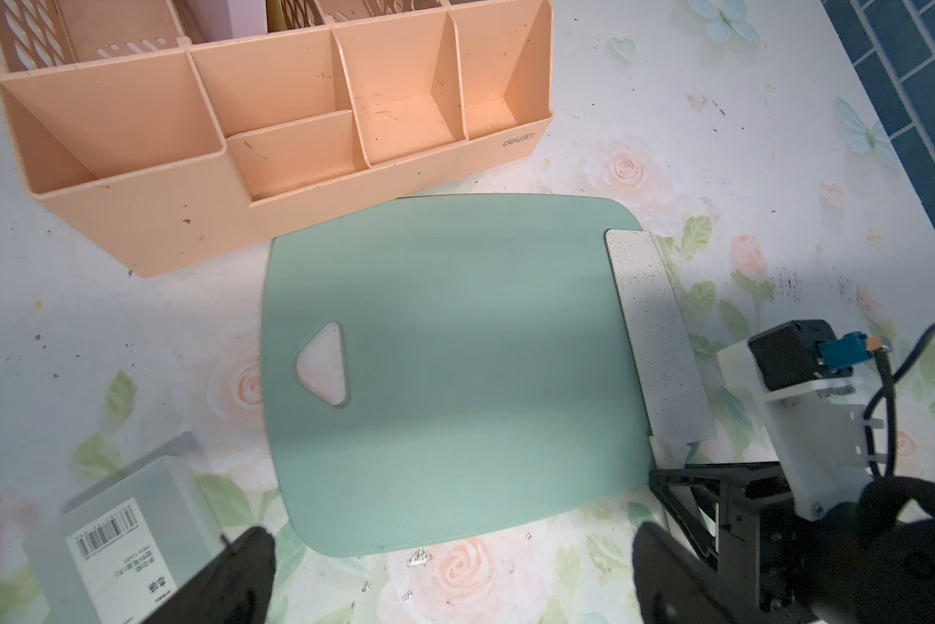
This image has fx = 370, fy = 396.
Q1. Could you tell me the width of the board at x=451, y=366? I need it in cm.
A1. 29.0 cm

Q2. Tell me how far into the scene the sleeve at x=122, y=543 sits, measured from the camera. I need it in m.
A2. 0.196 m

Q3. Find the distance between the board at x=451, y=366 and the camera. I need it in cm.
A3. 28.3 cm

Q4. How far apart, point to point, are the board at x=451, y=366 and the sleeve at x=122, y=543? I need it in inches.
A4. 8.2 in

